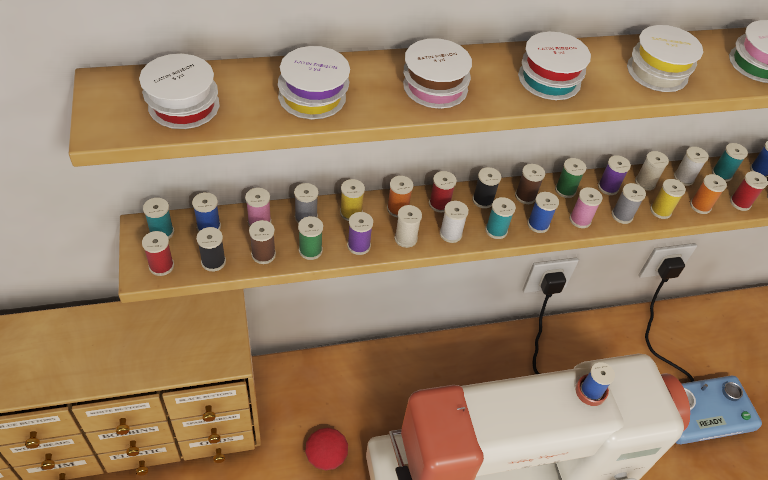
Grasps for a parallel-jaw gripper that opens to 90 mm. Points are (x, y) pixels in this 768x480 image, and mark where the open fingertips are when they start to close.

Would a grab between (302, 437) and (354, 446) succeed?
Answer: Yes

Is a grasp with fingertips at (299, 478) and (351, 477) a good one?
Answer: No

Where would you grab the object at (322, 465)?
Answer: [[299, 452], [353, 454]]

